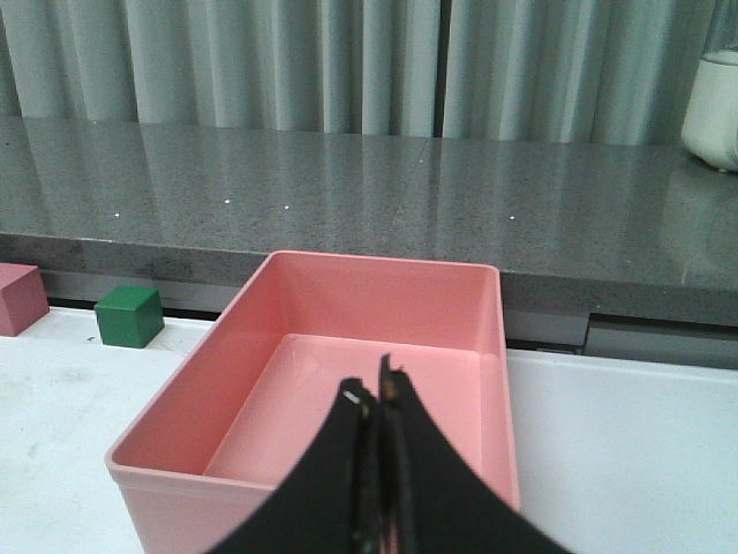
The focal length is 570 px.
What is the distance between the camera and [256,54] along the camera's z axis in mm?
1221

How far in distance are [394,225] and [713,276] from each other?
344 mm

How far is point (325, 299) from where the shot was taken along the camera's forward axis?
0.612 metres

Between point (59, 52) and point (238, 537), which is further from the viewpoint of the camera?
point (59, 52)

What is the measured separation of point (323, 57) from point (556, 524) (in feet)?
3.227

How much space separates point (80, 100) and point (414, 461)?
4.792 feet

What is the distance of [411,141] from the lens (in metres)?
1.116

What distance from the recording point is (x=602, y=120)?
3.737ft

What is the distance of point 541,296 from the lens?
59.2cm

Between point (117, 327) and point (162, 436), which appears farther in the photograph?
point (117, 327)

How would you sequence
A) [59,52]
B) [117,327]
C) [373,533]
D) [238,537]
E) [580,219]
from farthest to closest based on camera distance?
[59,52] → [580,219] → [117,327] → [373,533] → [238,537]

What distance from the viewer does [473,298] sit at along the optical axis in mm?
583

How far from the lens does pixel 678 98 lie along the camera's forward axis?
108.2 centimetres

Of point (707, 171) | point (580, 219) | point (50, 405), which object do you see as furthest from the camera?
point (707, 171)

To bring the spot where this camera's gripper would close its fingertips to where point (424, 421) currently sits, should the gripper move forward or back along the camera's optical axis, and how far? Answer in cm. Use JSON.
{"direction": "back", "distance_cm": 2.4}

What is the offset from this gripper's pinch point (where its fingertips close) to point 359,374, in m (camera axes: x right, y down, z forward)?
(-0.009, 0.079, 0.452)

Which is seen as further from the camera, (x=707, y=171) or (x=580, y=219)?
(x=707, y=171)

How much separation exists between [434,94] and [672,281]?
708mm

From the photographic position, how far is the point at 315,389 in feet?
1.793

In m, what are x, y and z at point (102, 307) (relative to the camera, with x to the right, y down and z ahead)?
(-0.281, 0.047, 0.610)

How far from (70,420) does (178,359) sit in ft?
0.379

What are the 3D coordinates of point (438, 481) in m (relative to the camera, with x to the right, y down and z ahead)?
(0.010, 0.029, 0.076)

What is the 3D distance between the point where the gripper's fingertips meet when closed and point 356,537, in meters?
0.050

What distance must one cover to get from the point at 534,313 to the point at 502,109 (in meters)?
0.646

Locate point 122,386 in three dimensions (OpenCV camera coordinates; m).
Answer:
(-0.239, 0.121, 0.564)

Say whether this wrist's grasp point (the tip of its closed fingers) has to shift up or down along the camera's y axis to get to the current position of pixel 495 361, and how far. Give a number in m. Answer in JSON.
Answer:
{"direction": "down", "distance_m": 0.048}

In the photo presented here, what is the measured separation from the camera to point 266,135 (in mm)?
1160
